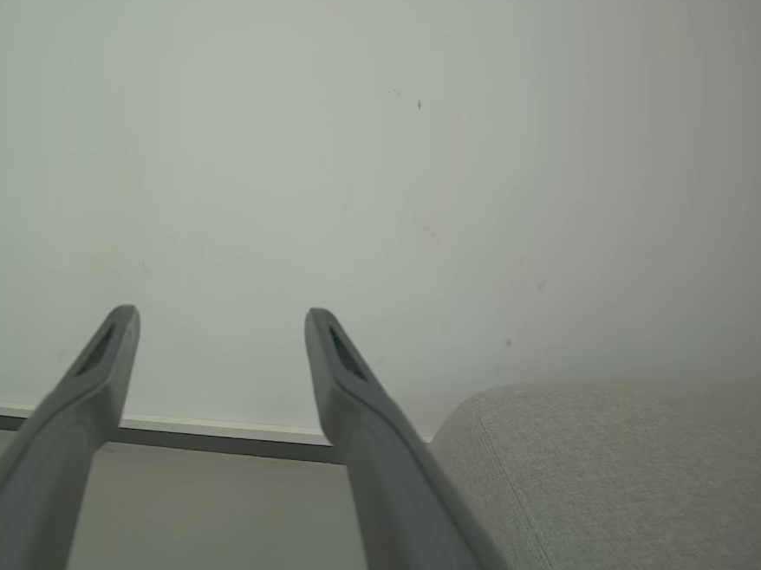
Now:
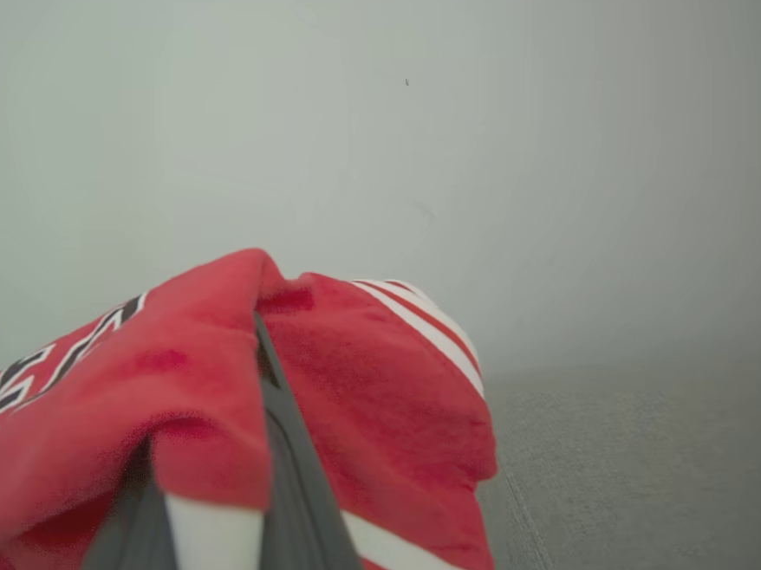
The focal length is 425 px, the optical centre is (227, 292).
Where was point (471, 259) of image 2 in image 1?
[467, 278]
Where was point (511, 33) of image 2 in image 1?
[521, 67]
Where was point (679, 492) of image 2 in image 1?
[674, 497]
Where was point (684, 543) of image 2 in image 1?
[680, 543]
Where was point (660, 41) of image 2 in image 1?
[656, 87]
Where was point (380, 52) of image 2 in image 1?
[398, 74]
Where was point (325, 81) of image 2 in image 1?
[342, 97]
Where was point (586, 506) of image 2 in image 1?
[587, 508]
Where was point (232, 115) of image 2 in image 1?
[249, 121]
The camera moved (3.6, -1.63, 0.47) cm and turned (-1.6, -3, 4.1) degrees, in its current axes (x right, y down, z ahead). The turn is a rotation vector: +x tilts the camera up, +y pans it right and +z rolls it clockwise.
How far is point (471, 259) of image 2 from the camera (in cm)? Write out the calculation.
Match in image 1: (467, 278)
Lens distortion: small
With the camera's turn undone = (467, 278) rotated by (1.6, 3, -4.1) degrees = (496, 247)
Shift in x = 496 − 471 = 25 px
Pixels from centre = 496 − 227 = 269 px
Depth = (focal length × move right − pixels from centre × move ahead) ÷ shift = (425 × 3.6 − 269 × 0.47) ÷ 25 = (1530 − 126.43) ÷ 25 = 1403.57 ÷ 25 = 56.1 cm
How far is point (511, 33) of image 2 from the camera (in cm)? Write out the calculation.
Match in image 1: (521, 67)
Lens distortion: too large to triangulate
Estimated depth ≈ 45.5 cm
